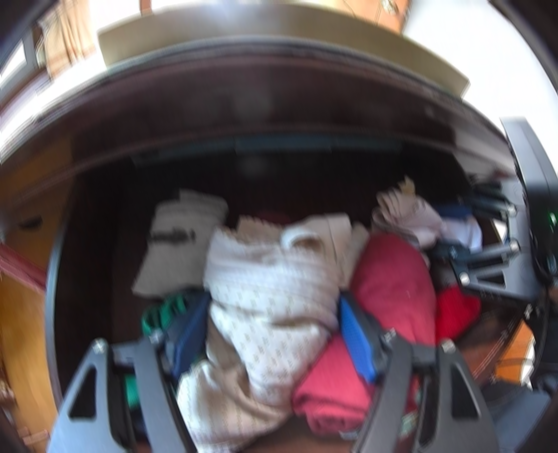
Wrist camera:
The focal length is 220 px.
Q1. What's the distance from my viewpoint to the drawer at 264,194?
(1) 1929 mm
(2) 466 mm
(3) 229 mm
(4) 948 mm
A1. 3

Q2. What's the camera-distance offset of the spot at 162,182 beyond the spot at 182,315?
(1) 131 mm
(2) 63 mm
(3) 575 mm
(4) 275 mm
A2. 1

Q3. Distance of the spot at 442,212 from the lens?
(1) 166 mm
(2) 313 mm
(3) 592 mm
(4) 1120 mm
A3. 1

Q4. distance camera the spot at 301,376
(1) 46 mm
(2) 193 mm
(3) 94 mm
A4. 3

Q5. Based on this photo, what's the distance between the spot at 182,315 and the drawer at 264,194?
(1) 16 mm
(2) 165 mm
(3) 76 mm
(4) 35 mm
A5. 2

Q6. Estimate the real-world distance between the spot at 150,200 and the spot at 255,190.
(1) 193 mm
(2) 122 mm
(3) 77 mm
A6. 2

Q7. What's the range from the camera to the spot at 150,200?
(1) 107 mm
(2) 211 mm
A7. 2

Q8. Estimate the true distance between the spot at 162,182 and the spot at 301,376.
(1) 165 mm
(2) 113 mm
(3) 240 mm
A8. 3

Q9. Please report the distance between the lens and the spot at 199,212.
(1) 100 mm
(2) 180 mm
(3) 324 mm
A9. 2

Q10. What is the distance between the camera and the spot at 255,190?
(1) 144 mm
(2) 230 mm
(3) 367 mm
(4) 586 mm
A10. 2

